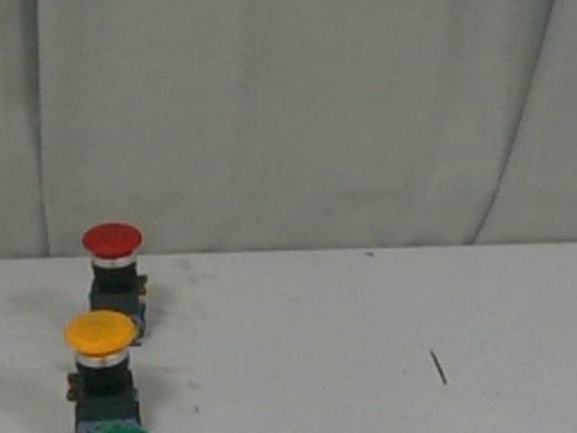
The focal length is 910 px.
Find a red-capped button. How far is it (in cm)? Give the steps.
Position in the image: (115, 238)
Opposite edges: (83, 241), (142, 241)
Span in the image = 142 − 83 = 59 px
True span ≈ 3.8 cm
Depth = focal length × true span / span in the image = 910 × 3.8 / 59 = 58.6 cm
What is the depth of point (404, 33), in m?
0.600
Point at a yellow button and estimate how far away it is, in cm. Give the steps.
Position in the image: (101, 333)
Opposite edges: (64, 333), (135, 333)
Span in the image = 135 − 64 = 71 px
True span ≈ 3.7 cm
Depth = focal length × true span / span in the image = 910 × 3.7 / 71 = 47.4 cm
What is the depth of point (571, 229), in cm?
70.3
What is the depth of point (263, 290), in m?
0.664
